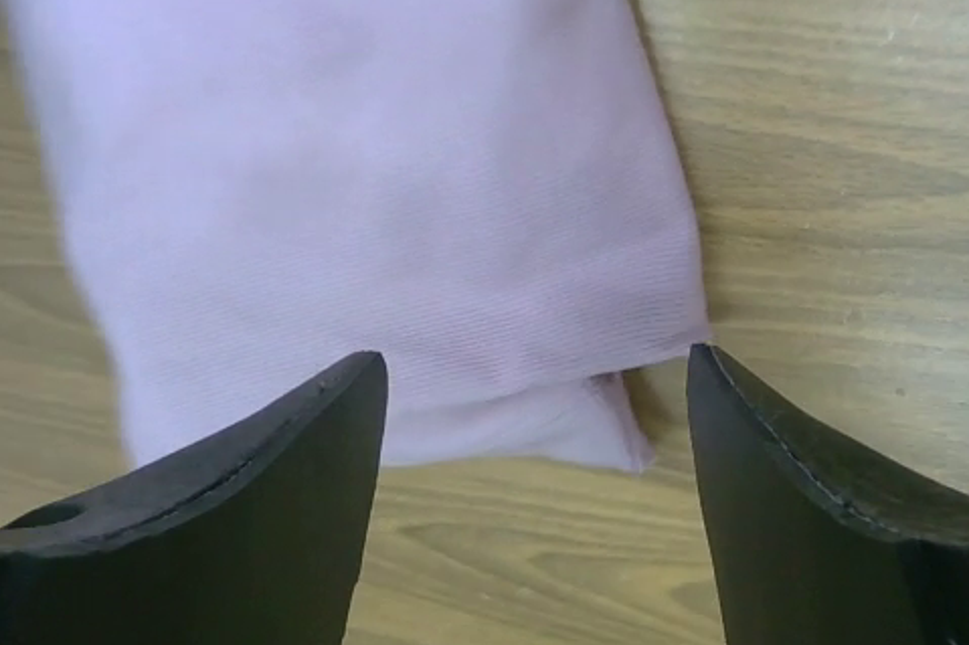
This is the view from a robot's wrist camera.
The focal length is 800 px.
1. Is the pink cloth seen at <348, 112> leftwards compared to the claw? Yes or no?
yes
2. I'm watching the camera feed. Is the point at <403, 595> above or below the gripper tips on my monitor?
below
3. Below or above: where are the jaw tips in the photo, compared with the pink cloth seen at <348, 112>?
below
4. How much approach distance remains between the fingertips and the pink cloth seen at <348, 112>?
~0.088 meters
